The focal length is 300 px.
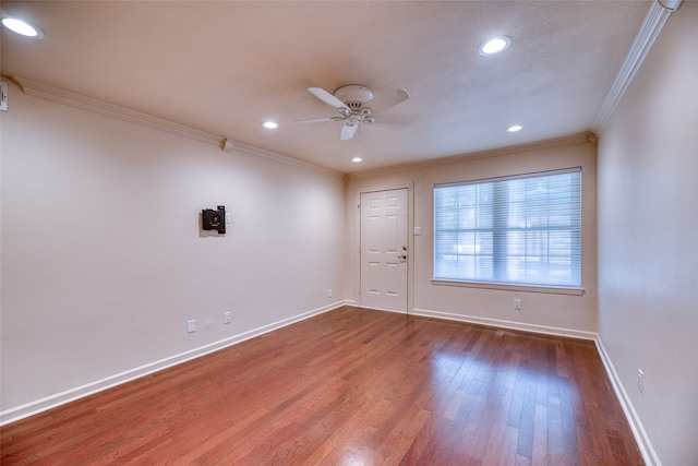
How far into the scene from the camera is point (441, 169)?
15.1 feet

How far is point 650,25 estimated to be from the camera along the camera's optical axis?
1.62 meters

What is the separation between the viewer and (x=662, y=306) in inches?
62.6

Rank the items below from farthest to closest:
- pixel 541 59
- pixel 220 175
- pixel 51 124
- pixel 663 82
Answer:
pixel 220 175 → pixel 51 124 → pixel 541 59 → pixel 663 82

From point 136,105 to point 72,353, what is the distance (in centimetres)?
212

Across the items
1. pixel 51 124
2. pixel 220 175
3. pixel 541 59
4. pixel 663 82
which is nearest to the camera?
pixel 663 82

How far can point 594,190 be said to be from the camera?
3533mm

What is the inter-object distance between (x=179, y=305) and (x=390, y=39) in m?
3.06

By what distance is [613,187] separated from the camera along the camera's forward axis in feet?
8.67

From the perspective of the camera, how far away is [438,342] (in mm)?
3594

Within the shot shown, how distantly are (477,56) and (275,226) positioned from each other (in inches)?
123

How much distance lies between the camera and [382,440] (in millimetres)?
1896

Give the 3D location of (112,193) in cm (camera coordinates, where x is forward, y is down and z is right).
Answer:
(265, -35, -209)

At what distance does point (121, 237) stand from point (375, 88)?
2.56 metres

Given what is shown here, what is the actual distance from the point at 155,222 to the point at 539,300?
15.0 ft

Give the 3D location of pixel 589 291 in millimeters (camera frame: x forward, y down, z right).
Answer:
(3590, 704, 2875)

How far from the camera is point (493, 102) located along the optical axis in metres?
2.60

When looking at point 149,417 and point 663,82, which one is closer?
point 663,82

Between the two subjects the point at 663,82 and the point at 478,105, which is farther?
the point at 478,105

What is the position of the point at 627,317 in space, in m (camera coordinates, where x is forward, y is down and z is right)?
(2.20, 0.62, 2.04)

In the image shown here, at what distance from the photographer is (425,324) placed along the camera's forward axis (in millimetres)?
4281

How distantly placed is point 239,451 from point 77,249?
205 centimetres
